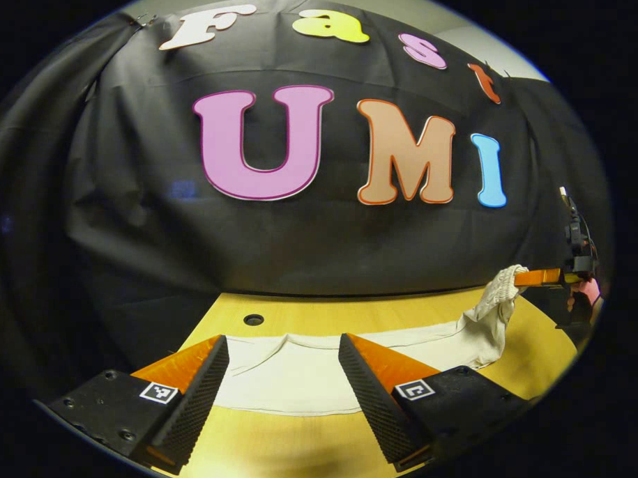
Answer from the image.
Comparing the point at (409, 280) with the point at (416, 175), the object at greater depth is the point at (409, 280).
From the lens, the point at (461, 213) is about 0.606 meters away.
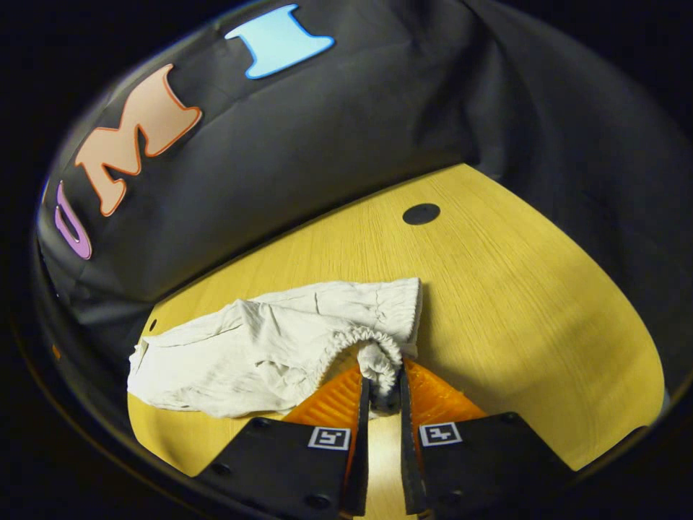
Comparing the point at (462, 156) with the point at (510, 365), the object at greater depth is the point at (462, 156).
From the lens, the point at (429, 178) is about 0.377 meters away.
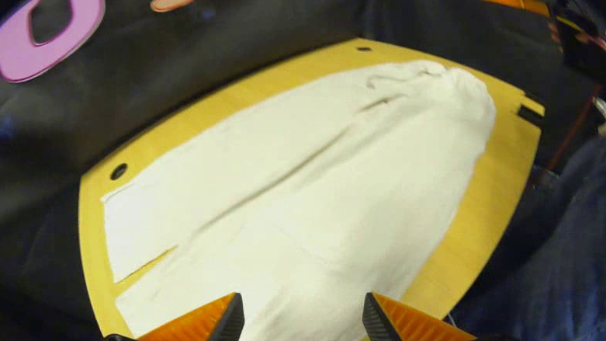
Comparing the point at (377, 163) with the point at (223, 27), the object at greater depth is the point at (223, 27).
From the lens, the point at (289, 140) is about 0.402 meters away.
